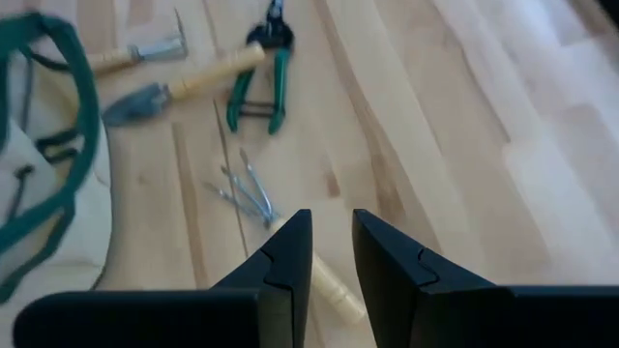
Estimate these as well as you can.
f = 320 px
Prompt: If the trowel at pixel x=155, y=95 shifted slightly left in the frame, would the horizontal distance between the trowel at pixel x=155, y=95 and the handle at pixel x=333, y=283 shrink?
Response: No

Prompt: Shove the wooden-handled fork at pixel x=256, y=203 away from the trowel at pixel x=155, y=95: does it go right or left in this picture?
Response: Right

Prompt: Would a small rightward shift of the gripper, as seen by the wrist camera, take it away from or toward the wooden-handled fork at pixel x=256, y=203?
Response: Away from

